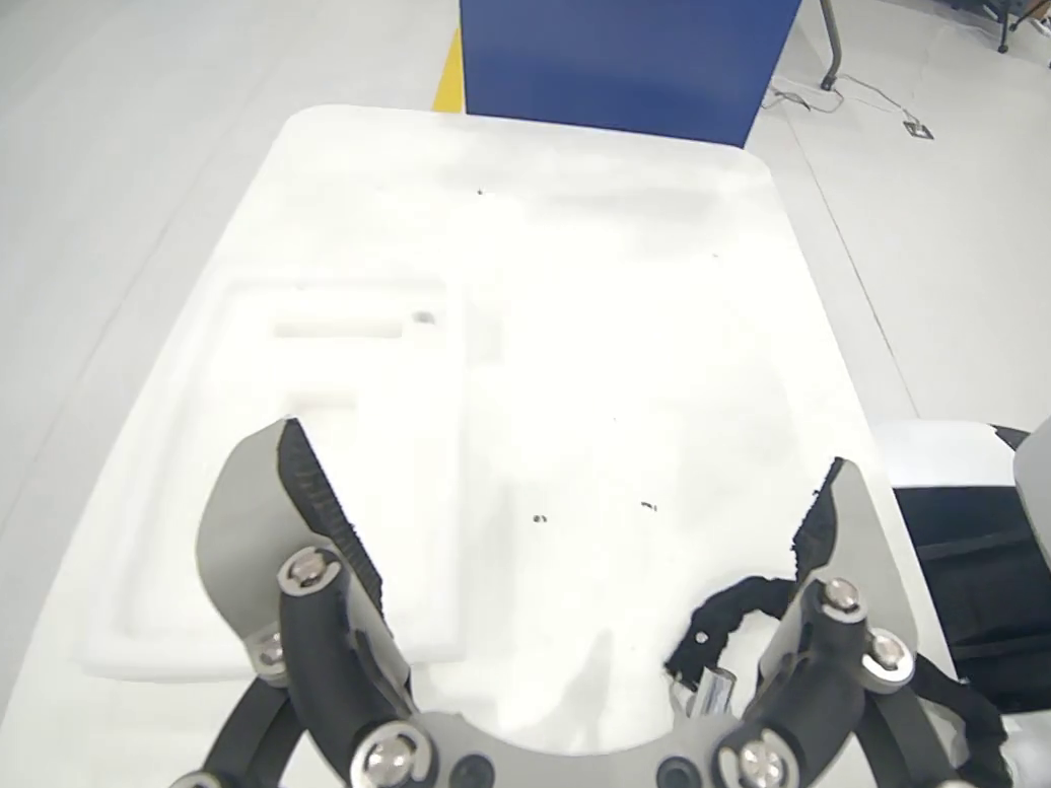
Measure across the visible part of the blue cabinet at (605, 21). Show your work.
True size ≈ 40.8 cm
Edge pixels: (461, 21), (794, 21)
Apparent size = 794 - 461 = 333 px
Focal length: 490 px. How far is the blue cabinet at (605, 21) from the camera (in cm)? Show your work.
Distance = focal length * true size / apparent size = 490 * 40.8 / 333 = 60.0 cm
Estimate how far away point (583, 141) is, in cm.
60.4
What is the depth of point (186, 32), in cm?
174.6
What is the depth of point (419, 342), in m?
0.374
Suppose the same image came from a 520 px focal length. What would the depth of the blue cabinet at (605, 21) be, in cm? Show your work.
Distance = focal length * true size / apparent size = 520 * 40.8 / 333 = 63.7 cm
